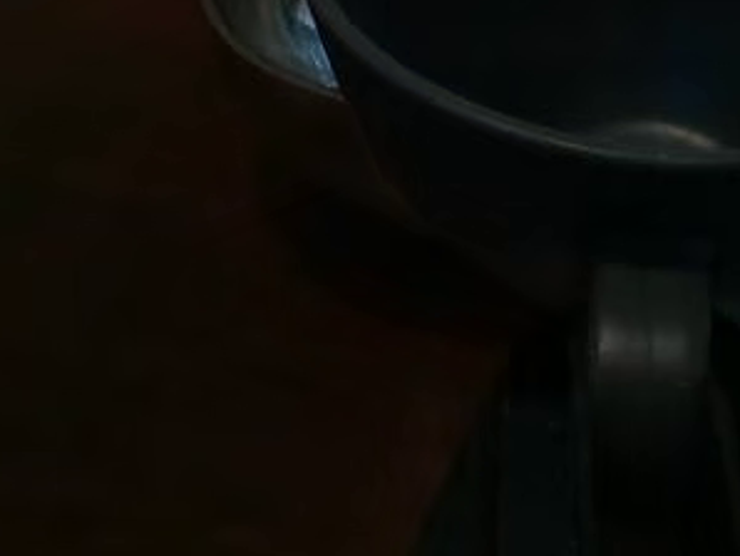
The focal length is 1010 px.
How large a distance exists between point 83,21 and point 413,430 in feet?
0.80

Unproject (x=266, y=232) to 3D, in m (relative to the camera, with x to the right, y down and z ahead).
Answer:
(-0.029, -0.014, 0.297)

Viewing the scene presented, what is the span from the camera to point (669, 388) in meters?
0.09

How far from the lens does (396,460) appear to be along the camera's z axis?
237mm

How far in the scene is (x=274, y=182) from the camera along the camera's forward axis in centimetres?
31.3

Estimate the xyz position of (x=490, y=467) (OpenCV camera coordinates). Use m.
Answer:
(0.010, 0.016, 0.084)

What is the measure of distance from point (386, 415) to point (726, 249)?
0.16 m

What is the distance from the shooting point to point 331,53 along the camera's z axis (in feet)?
0.35

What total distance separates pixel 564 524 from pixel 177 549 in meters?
0.17

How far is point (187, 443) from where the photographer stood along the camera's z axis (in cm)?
24.8

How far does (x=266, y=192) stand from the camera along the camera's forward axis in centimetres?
30.9

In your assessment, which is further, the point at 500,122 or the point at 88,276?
the point at 88,276

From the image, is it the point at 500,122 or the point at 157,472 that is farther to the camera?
the point at 157,472

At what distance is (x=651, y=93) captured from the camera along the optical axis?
163 millimetres

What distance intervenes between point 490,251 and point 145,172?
23.5 cm

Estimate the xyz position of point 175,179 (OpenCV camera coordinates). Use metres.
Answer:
(-0.059, -0.031, 0.320)

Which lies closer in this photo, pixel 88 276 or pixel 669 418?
pixel 669 418

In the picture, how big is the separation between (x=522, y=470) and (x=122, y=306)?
21.7 centimetres

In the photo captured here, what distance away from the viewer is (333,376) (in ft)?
0.84

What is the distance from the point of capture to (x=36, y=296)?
29.1 cm

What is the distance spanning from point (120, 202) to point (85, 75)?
8.0 cm
